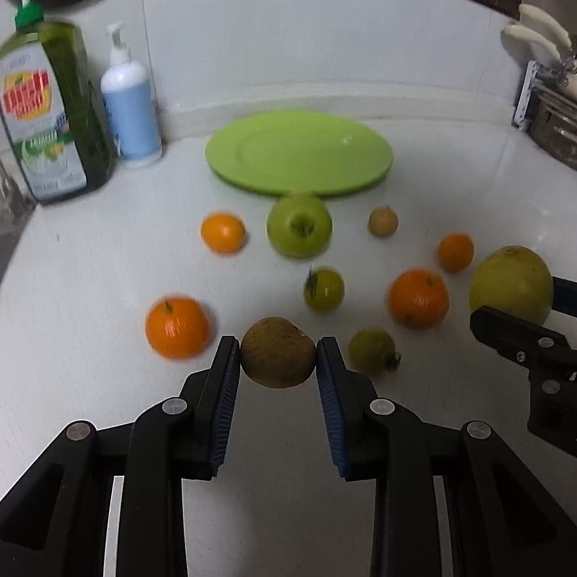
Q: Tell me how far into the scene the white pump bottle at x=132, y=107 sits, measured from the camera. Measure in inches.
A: 12.4 in
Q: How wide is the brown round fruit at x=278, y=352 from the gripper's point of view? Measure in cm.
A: 2.8 cm
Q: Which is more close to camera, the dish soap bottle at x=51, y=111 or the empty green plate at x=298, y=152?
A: the dish soap bottle
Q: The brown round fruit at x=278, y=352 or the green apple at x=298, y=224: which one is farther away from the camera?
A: the green apple
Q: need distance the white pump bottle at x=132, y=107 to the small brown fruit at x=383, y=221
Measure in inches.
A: 11.7 in
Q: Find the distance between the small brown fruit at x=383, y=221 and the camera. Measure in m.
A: 0.264 m
